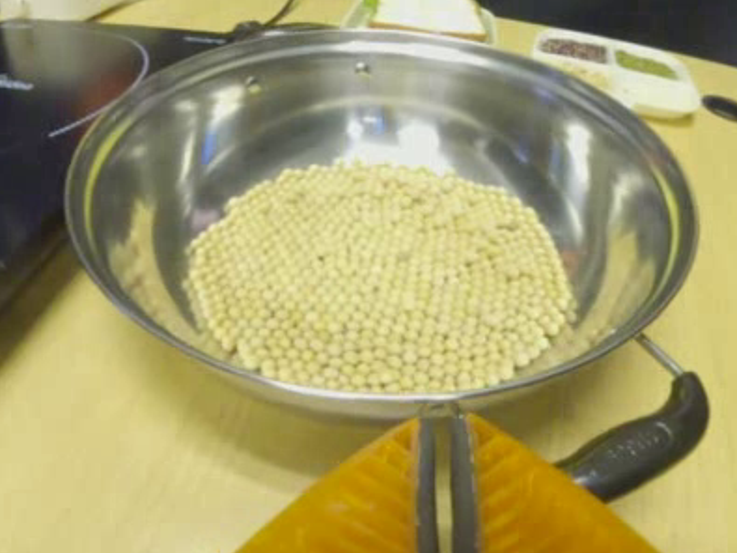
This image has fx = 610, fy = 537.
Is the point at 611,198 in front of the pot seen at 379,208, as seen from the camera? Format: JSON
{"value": true}
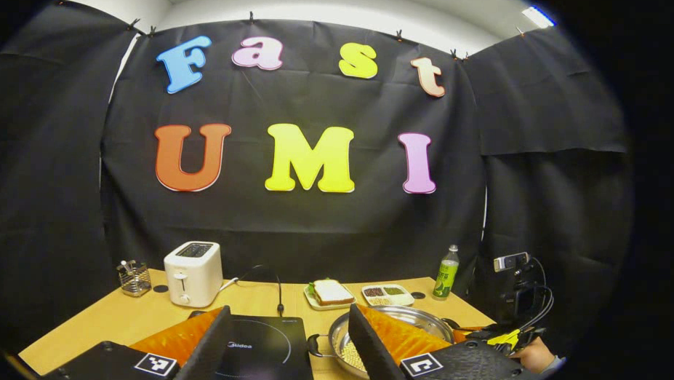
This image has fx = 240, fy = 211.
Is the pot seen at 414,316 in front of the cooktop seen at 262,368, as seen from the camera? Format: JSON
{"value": false}
